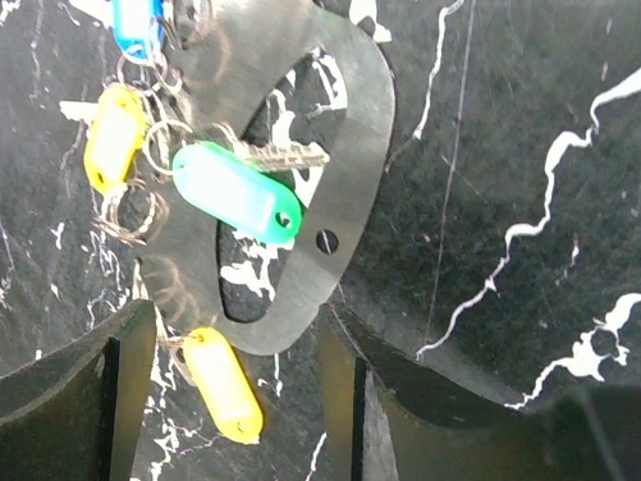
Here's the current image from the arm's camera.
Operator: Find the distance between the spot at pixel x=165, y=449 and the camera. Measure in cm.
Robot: The depth is 26.1 centimeters.
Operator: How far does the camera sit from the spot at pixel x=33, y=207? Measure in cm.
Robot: It's roughly 26.1 centimeters from the lens.
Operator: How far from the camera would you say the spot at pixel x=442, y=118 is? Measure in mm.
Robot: 147 millimeters, roughly.
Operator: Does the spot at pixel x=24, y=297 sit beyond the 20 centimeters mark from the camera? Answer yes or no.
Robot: yes
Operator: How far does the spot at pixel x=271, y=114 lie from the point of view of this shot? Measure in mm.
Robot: Close to 173 millimeters.
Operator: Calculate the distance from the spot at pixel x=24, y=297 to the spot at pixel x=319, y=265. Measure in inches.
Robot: Close to 7.9 inches.
